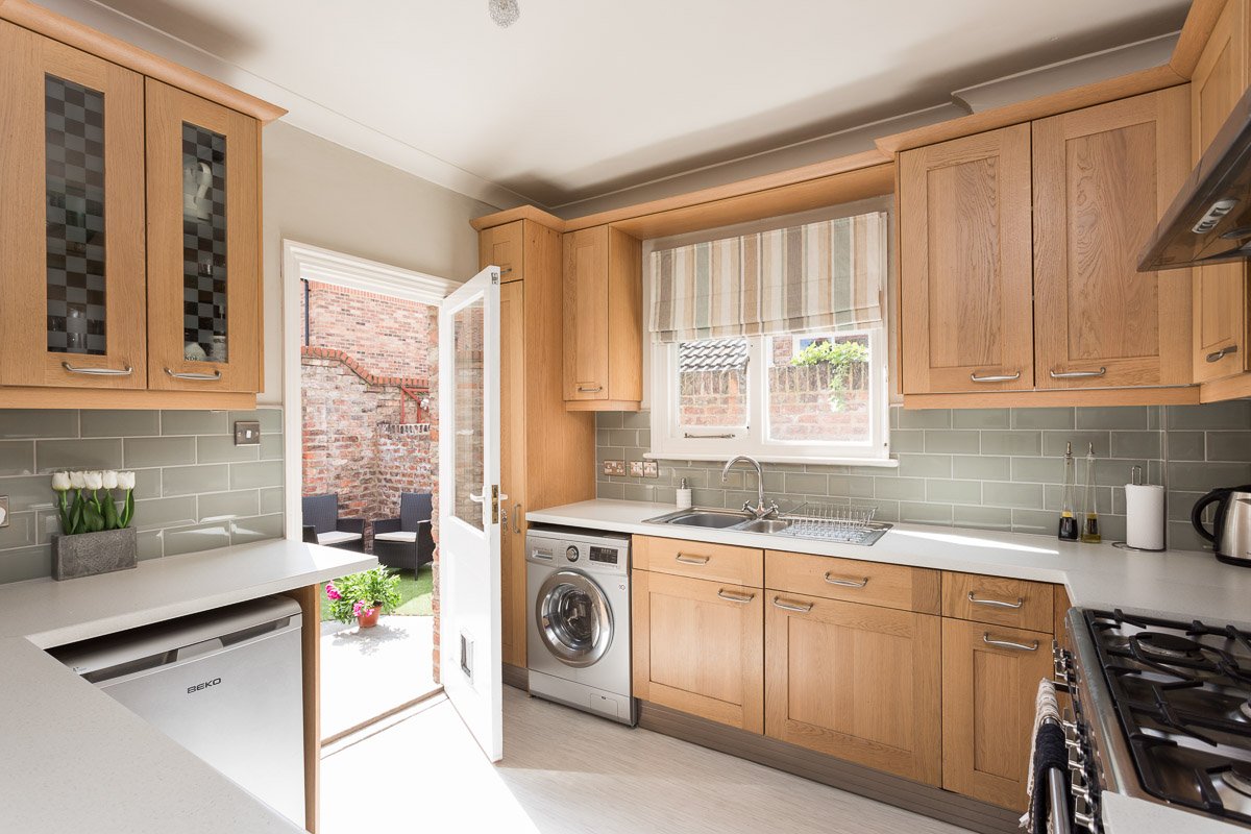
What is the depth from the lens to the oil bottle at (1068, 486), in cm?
240.2
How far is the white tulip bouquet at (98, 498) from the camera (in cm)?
191.4
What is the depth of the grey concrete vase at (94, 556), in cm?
190.3
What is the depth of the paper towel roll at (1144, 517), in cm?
215.4
